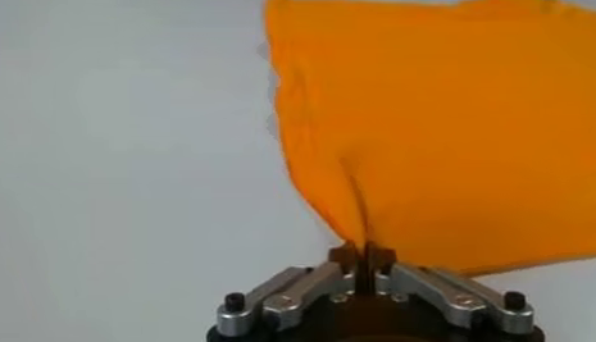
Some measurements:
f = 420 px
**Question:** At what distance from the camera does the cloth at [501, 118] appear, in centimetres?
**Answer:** about 35.3 centimetres

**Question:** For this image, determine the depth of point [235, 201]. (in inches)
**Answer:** about 10.8 inches

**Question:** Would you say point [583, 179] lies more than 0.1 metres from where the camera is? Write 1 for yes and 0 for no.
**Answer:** 1

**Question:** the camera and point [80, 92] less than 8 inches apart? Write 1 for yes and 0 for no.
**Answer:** 0

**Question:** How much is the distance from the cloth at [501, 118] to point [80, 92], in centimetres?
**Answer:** about 36.0 centimetres

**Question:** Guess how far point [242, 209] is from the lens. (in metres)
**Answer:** about 0.271 metres

